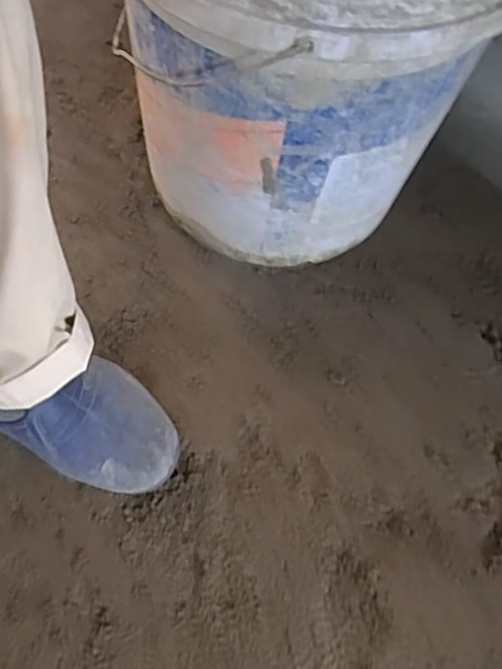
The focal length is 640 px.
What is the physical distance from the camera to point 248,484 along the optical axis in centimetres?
55.4

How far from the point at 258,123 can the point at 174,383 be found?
25.3 centimetres

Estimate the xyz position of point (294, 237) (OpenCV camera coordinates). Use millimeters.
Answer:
(37, -90, 566)

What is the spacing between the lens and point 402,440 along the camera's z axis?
1.878 feet

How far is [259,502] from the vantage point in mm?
549

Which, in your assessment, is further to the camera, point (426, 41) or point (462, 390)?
point (462, 390)

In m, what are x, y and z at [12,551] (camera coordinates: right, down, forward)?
(-0.189, 0.166, 0.511)

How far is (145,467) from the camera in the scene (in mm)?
516

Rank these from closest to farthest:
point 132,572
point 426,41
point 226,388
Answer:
point 426,41
point 132,572
point 226,388

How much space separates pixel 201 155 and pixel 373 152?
0.438 ft

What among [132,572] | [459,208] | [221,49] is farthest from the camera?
[459,208]

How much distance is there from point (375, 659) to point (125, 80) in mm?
620

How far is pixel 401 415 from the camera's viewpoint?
22.88 inches

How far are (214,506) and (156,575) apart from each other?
0.068m

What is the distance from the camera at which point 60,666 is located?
48.4cm

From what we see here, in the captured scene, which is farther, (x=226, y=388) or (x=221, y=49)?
(x=226, y=388)

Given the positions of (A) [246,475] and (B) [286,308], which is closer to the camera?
(A) [246,475]

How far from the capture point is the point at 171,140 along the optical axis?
508 millimetres

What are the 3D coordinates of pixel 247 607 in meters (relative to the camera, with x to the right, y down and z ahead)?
(-0.005, 0.204, 0.515)

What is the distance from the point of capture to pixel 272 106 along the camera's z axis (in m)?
0.412

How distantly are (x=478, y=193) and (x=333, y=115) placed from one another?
1.097 ft

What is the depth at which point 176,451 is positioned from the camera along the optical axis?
0.530m

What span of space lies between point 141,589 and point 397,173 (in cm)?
38.8
